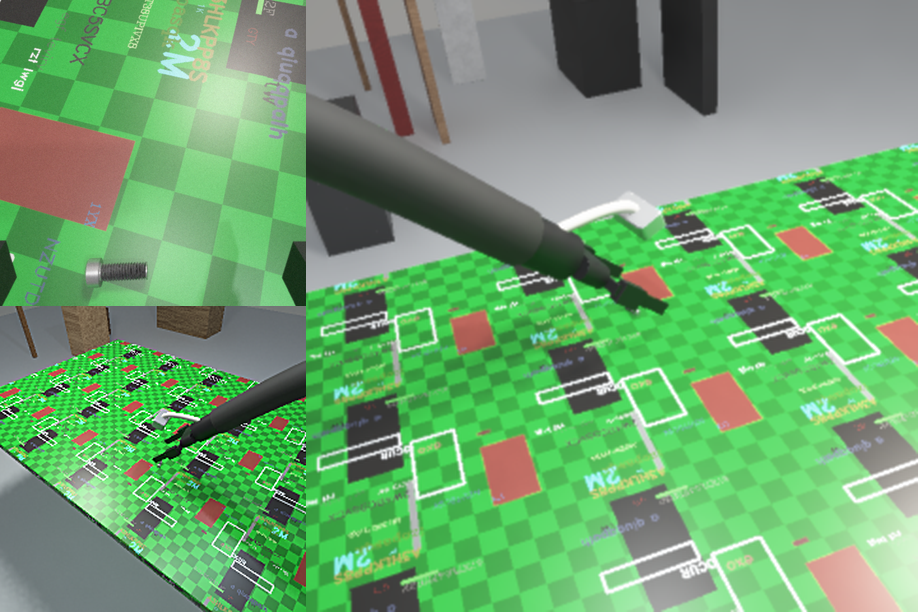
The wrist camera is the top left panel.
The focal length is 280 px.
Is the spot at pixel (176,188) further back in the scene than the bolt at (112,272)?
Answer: yes
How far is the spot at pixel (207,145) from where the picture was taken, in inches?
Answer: 6.0 in
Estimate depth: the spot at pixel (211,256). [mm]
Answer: 134 mm
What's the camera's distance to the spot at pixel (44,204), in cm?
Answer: 14.5 cm
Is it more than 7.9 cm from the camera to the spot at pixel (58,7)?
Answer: yes
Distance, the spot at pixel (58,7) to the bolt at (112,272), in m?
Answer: 0.170 m
